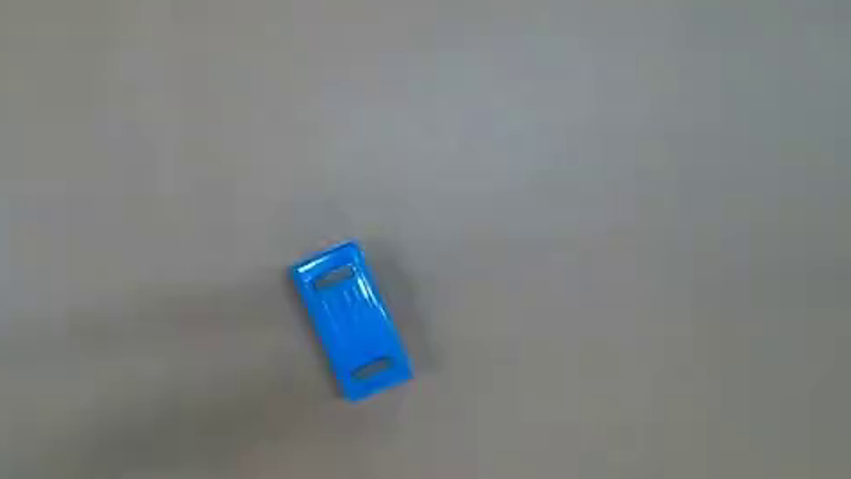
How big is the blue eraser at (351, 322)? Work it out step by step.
True span: about 10.6 cm
Endpoints: (322, 253), (381, 389)
Span in the image = sqrt((381 - 322)^2 + (389 - 253)^2) = 148 px
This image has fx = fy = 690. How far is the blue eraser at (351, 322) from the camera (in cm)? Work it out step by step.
Distance from the camera = focal length * true span / span in the image = 690 * 10.6 / 148 = 49.4 cm
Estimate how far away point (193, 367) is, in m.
0.534
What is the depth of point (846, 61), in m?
0.492
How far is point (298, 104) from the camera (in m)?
0.516
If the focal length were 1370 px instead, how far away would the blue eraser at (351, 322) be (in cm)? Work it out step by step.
Distance from the camera = focal length * true span / span in the image = 1370 * 10.6 / 148 = 98.1 cm
